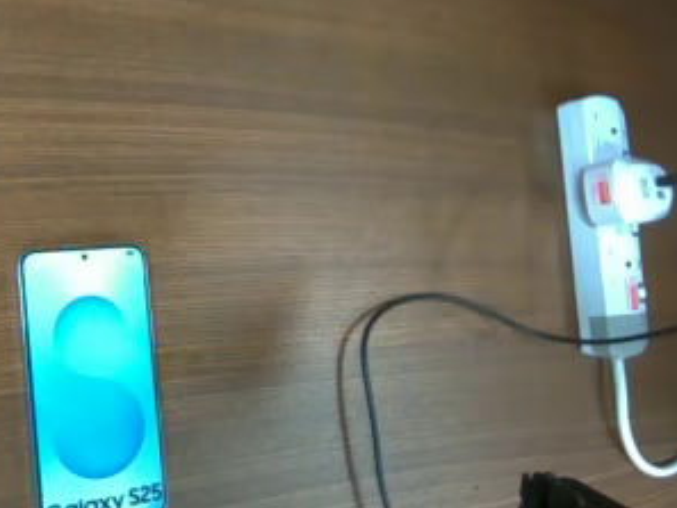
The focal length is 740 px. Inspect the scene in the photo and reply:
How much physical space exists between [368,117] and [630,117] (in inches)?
11.90

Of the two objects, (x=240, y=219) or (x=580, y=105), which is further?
(x=580, y=105)

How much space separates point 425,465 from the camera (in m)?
0.517

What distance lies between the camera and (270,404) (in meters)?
0.445

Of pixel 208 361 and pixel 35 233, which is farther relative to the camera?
pixel 208 361

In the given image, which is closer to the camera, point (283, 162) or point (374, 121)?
point (283, 162)

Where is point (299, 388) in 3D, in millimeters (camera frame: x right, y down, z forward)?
(-25, 83, 460)

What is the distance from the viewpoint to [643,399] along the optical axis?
678 mm

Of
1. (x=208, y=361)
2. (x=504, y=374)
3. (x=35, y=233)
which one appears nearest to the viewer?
(x=35, y=233)

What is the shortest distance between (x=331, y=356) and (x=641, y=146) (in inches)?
15.47

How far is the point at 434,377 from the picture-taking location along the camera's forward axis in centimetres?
53.1

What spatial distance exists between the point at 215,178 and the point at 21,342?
5.92 inches

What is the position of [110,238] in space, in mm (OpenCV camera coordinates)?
(-125, -9, 391)

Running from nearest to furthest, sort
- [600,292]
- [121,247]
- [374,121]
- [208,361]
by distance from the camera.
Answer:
[121,247] < [208,361] < [374,121] < [600,292]

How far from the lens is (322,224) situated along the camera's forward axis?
0.484 m

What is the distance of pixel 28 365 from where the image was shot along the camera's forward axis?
0.355 meters

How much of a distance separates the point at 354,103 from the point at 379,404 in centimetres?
20.1

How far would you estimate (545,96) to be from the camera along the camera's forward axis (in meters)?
0.641

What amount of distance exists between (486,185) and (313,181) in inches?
6.33

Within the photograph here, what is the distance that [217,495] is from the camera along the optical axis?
0.417 metres

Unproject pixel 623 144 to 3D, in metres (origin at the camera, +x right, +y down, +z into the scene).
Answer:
(0.223, -0.088, 0.647)

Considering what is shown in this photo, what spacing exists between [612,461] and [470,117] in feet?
0.977

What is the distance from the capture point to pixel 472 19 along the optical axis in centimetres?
59.6
